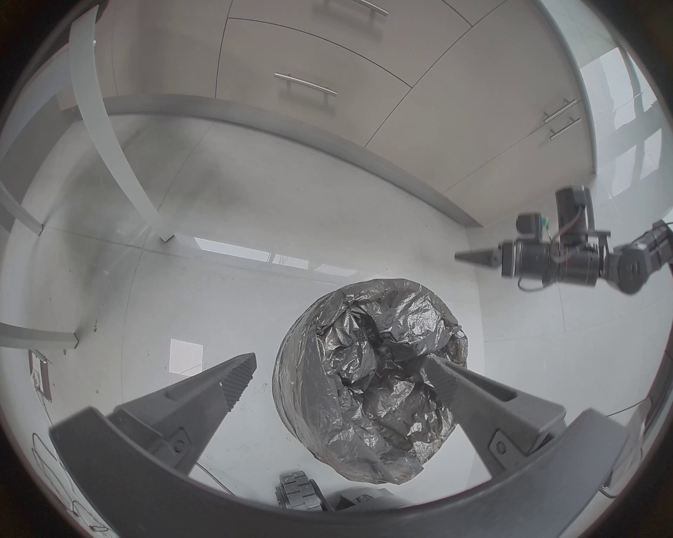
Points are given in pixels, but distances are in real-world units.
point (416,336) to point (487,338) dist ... 35.0 in
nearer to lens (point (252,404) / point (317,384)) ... point (317,384)
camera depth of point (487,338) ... 27.9 in
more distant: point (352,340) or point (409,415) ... point (409,415)
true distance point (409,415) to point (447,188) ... 29.4 in
